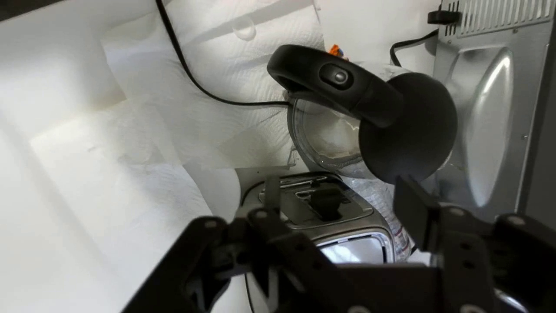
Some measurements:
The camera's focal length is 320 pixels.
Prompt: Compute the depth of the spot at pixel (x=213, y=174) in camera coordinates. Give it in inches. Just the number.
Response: 18.5

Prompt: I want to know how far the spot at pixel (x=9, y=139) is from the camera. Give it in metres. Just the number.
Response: 0.391

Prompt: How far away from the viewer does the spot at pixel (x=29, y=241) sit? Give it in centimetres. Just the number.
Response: 42.1

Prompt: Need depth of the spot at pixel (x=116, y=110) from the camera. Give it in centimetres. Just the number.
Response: 41.2

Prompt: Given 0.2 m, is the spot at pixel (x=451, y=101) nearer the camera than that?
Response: No.

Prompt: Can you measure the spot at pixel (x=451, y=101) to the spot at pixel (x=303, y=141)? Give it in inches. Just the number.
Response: 7.4

